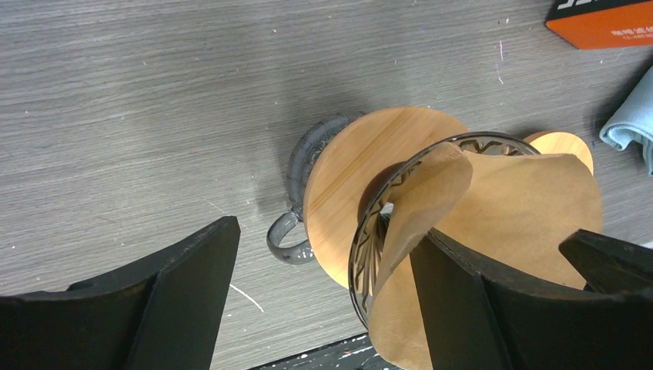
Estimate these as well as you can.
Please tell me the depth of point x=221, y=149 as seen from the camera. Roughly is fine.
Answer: Roughly 27cm from the viewpoint.
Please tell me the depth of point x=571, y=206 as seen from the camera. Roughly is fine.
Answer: Roughly 14cm from the viewpoint.
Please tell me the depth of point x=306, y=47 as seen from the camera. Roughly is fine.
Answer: Roughly 26cm from the viewpoint.
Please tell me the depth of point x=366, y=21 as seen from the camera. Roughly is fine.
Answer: Roughly 26cm from the viewpoint.
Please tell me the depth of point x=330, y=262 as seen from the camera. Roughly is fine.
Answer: Roughly 20cm from the viewpoint.
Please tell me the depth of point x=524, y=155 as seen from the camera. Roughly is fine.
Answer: Roughly 14cm from the viewpoint.
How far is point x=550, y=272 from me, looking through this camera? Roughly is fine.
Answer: Point x=550, y=272 sits about 14cm away.
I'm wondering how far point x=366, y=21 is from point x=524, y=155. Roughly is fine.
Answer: 18cm or so.
